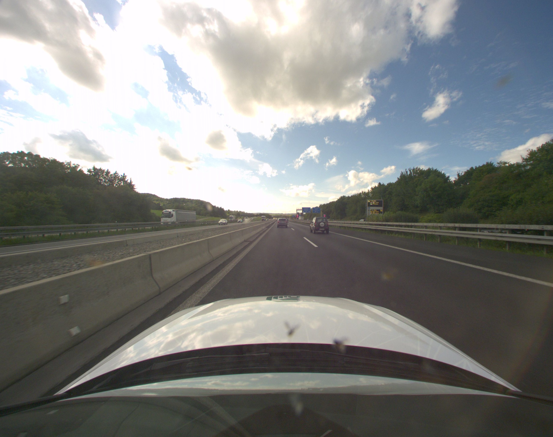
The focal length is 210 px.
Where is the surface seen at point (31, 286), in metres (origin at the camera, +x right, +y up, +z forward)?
(-3.48, -0.95, 2.89)

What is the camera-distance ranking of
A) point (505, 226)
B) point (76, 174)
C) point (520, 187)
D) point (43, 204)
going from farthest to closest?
point (76, 174) → point (43, 204) → point (520, 187) → point (505, 226)

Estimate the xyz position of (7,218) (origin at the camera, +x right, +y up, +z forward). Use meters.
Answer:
(-37.21, -0.15, 28.19)

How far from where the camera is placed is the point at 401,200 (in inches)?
2182

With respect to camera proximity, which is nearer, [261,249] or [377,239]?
[261,249]

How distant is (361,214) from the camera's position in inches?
3101

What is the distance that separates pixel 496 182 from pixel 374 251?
4053 centimetres

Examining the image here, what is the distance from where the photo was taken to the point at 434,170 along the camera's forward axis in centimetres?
4930

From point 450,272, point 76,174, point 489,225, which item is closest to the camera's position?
point 450,272

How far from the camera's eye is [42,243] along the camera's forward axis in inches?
658

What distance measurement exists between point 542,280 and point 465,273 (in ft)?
4.34

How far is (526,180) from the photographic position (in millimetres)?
29557

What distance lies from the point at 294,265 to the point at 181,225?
4427cm

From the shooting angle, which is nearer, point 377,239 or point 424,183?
point 377,239

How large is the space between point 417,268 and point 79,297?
24.9 ft

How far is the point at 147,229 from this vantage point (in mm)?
32478

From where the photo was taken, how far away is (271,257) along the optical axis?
8.28 metres

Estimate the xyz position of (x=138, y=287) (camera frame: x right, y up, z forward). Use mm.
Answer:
(-2686, -1317, 3911)

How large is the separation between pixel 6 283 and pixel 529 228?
603 inches

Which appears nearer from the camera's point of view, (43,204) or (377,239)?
(377,239)

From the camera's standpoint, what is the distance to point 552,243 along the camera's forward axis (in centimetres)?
760

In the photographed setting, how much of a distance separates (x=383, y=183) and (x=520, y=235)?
67.8m

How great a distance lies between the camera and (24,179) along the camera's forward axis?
4468 cm
